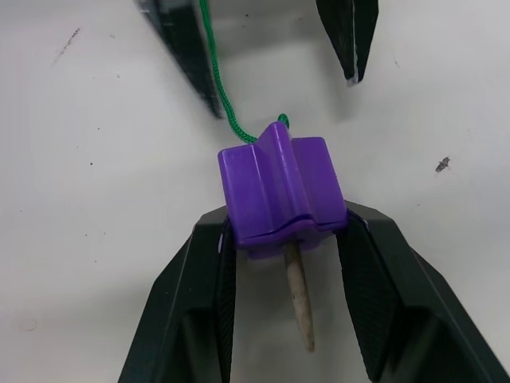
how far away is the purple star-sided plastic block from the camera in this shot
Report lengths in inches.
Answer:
3.0 in
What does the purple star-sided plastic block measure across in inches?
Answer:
1.2 in
